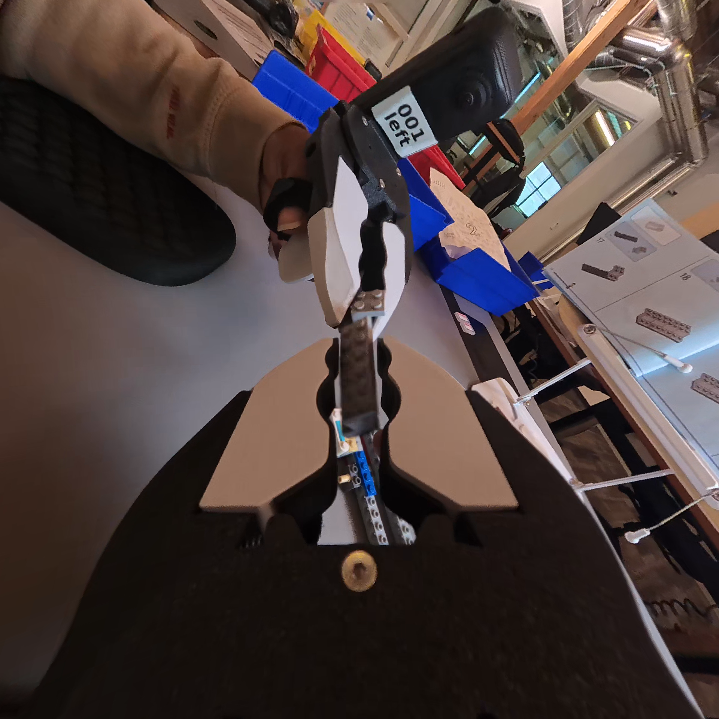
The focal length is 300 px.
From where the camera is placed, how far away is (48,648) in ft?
0.360

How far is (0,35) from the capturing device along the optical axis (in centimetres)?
20.4

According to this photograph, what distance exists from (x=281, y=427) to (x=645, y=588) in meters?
3.332

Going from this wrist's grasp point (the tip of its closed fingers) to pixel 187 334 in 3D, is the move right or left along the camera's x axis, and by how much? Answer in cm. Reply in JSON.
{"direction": "left", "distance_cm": 12.0}

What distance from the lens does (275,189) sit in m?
0.171

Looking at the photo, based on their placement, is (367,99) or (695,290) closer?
(367,99)

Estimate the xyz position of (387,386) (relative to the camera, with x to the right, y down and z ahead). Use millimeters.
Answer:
(9, 9, 99)

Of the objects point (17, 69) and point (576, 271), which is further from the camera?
point (576, 271)

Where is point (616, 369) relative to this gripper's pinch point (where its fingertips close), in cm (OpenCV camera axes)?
(28.8, 2.0, 19.3)

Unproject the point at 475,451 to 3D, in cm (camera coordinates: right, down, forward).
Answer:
(2.9, 2.3, 7.5)

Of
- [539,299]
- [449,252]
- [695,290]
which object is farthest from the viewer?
[539,299]

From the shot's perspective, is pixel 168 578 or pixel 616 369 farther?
pixel 616 369

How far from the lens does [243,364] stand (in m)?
0.227

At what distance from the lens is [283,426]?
82 millimetres

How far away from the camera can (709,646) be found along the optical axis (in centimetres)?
122.2

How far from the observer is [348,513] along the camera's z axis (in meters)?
0.213

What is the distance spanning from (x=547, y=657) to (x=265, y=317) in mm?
262

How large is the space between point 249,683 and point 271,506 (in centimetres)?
2.7

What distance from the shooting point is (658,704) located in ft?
0.130

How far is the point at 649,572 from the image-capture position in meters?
2.364

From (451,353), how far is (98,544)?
43.4cm

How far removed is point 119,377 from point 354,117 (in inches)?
8.00

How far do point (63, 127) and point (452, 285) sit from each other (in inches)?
22.64

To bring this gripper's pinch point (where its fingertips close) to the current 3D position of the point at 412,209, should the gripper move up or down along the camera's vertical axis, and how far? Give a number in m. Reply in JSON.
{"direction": "up", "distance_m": 0.215}

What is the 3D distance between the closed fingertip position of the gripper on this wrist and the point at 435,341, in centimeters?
33.7

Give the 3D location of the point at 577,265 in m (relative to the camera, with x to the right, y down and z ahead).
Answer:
(0.287, -0.124, 0.398)

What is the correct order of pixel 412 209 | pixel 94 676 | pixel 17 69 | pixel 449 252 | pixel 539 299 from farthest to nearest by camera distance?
pixel 539 299, pixel 449 252, pixel 412 209, pixel 17 69, pixel 94 676
